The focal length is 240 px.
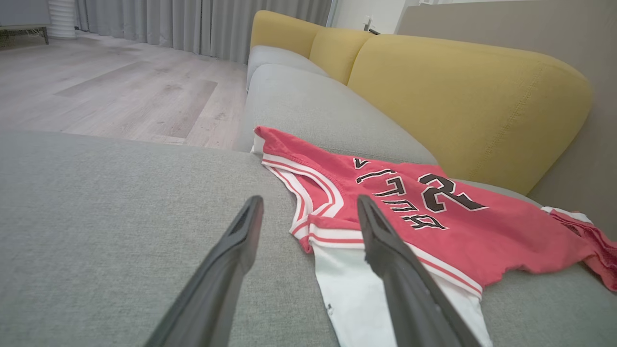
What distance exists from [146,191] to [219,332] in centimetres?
21.2

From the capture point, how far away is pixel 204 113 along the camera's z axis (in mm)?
1387

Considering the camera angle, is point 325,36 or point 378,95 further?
point 325,36

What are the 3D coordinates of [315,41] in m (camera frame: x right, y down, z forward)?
(0.063, -1.420, 2.317)

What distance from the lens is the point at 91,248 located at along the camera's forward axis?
0.162 meters

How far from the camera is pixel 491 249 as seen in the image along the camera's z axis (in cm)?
26.0

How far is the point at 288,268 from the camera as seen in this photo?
0.186 metres

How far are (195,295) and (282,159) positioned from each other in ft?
0.868

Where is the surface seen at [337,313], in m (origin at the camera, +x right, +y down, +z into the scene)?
(0.020, 0.090, 0.164)

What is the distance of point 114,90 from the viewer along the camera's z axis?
1354 millimetres

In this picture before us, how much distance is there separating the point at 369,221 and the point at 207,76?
2.431 m

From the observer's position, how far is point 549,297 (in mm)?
234

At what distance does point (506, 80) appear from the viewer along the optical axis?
1.970 ft

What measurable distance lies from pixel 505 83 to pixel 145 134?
131.0 cm

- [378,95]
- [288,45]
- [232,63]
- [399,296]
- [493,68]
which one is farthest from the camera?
[232,63]

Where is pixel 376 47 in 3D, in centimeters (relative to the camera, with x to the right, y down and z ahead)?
(35.9, -72.7, 123.9)

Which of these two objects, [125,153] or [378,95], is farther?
[378,95]

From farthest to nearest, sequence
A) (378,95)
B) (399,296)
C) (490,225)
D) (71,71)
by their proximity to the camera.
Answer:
(71,71) → (378,95) → (490,225) → (399,296)

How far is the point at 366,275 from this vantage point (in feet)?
0.623

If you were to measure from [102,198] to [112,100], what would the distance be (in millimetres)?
1444

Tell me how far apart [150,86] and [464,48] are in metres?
1.787

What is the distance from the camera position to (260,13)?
231.6 centimetres

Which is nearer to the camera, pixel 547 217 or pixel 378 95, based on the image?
pixel 547 217
